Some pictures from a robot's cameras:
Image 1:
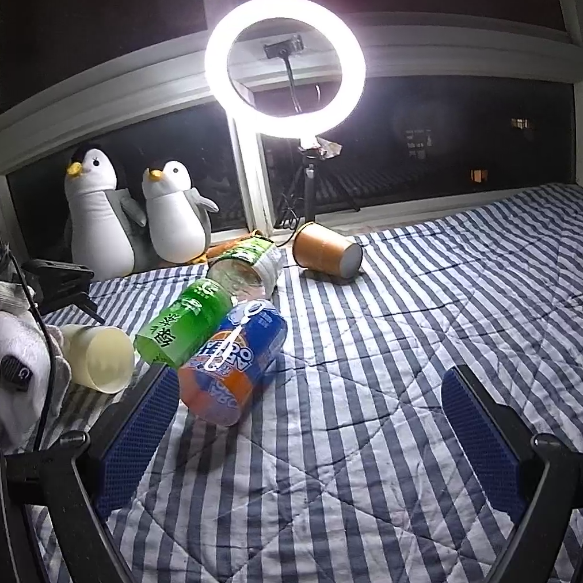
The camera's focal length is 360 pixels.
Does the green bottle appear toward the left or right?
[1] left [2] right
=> 1
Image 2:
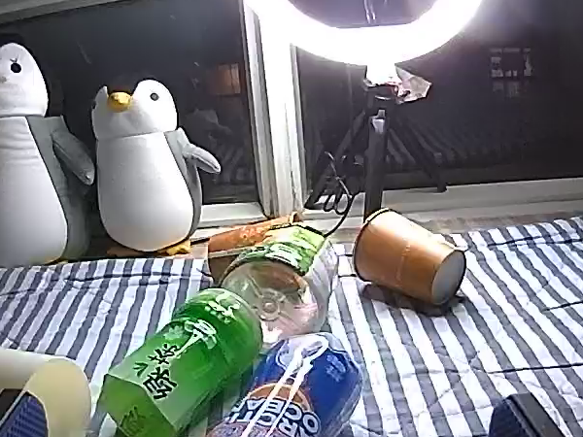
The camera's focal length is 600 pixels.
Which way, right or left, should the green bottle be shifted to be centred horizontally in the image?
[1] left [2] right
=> 2
